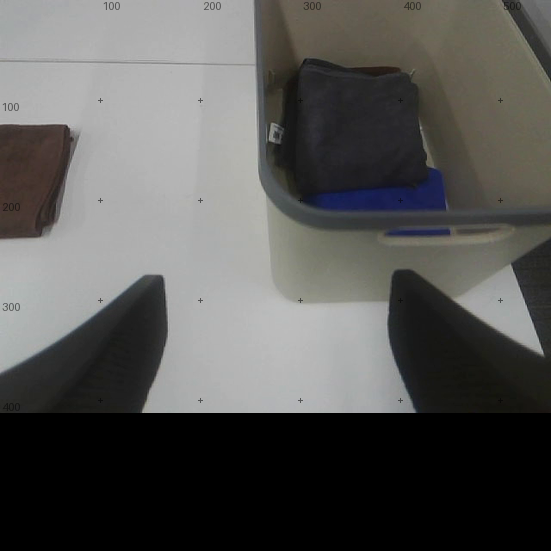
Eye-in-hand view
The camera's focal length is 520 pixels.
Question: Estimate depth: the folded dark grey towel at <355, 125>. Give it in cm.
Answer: About 56.7 cm

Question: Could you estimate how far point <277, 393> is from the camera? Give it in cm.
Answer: About 45.4 cm

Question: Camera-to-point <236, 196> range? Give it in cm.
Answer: About 57.2 cm

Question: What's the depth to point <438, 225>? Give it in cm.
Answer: About 31.9 cm

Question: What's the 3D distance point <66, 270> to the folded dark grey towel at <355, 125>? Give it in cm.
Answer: About 33.6 cm

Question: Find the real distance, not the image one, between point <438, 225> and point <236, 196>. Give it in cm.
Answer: About 29.1 cm

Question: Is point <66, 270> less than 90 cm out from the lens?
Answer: Yes

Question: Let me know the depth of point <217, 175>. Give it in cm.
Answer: About 58.8 cm

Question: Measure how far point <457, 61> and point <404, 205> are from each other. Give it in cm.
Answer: About 16.3 cm

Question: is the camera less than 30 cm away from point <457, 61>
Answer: No

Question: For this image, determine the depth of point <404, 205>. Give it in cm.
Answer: About 54.4 cm

